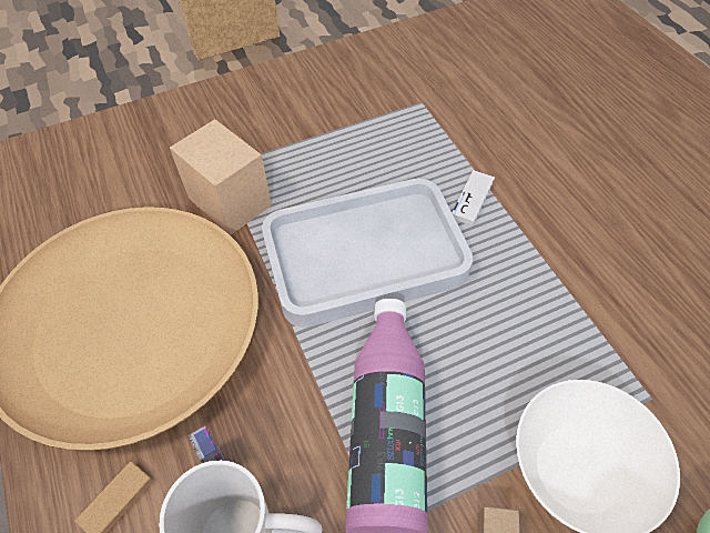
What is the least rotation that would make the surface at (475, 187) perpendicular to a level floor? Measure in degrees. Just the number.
90
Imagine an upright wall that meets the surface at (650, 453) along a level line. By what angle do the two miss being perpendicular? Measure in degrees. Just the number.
60
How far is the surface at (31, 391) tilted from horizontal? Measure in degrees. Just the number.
29
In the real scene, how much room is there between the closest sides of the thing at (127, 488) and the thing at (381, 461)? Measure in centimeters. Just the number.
17
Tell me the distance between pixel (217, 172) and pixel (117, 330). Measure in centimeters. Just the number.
19
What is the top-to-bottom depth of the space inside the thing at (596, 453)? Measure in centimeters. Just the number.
4
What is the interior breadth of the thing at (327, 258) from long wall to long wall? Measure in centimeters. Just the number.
12
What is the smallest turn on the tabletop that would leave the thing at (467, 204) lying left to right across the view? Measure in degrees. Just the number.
64
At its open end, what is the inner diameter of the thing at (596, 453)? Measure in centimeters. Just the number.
12
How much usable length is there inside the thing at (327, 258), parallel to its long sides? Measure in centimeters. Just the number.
19
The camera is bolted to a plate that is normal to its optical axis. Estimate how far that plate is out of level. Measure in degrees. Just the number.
34
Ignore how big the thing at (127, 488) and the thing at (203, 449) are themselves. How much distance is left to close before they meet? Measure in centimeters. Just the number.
5
